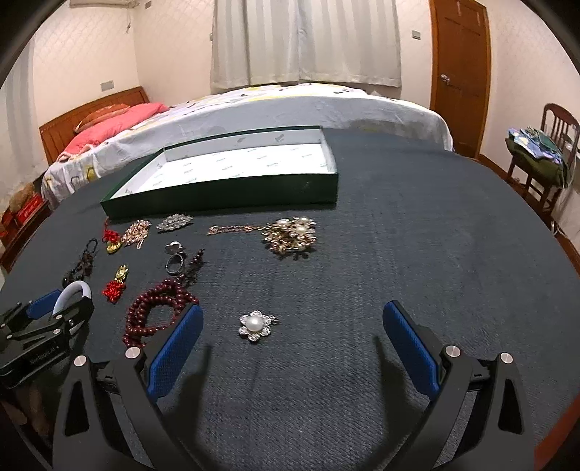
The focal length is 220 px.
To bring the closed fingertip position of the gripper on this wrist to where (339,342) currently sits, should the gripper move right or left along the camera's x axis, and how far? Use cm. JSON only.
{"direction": "right", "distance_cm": 2.6}

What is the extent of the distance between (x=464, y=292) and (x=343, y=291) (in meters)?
0.10

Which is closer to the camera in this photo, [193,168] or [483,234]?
[483,234]

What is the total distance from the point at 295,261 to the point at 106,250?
0.23 meters

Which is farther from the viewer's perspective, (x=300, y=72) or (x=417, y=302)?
(x=300, y=72)

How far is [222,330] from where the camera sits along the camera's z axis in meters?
0.13

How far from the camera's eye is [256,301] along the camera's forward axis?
14.7 centimetres

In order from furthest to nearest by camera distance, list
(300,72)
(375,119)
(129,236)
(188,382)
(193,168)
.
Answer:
(300,72) > (375,119) > (193,168) > (129,236) > (188,382)

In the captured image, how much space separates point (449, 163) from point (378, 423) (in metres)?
0.41

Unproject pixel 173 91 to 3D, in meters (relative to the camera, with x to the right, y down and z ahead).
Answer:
(-1.189, -1.507, 1.577)

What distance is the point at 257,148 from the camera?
1.233 ft

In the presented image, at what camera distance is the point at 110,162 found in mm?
619

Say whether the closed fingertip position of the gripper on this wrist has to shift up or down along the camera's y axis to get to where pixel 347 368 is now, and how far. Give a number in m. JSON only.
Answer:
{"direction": "down", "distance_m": 0.034}

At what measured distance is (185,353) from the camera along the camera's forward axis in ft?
0.28

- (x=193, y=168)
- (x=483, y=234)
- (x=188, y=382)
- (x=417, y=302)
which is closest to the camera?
(x=188, y=382)

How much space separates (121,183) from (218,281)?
10.94 inches

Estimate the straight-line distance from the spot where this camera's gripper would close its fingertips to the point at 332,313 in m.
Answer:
0.03

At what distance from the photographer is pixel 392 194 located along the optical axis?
238 mm

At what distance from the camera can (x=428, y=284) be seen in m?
0.14

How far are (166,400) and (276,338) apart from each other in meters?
0.08

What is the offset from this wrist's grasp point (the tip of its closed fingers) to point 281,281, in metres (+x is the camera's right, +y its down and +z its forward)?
(-0.010, -0.009, 0.030)

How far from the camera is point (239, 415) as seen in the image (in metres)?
0.09

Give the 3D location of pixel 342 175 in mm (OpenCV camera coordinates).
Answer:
(64, -88, 276)

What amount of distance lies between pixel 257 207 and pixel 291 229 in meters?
0.07

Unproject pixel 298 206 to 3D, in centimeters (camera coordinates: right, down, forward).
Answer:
(0.6, -3.7, 22.7)

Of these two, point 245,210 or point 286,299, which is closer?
point 286,299

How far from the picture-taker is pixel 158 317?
138mm
